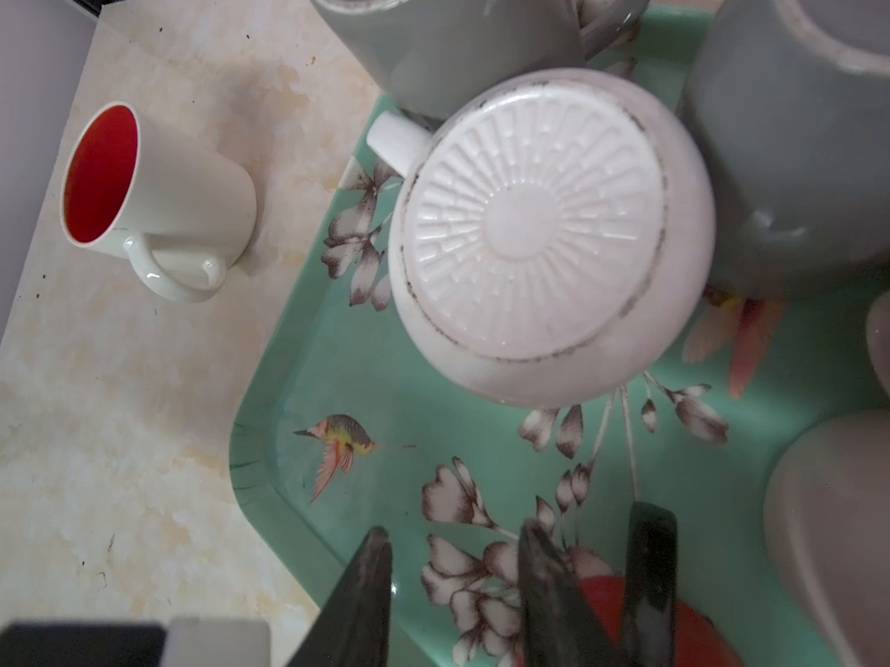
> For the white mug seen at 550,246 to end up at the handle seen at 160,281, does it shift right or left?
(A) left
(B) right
A
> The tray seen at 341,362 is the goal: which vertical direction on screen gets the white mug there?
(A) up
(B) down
B
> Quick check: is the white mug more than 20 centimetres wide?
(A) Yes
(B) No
B
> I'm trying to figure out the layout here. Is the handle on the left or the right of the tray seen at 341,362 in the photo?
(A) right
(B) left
B
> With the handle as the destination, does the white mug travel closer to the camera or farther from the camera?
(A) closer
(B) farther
B
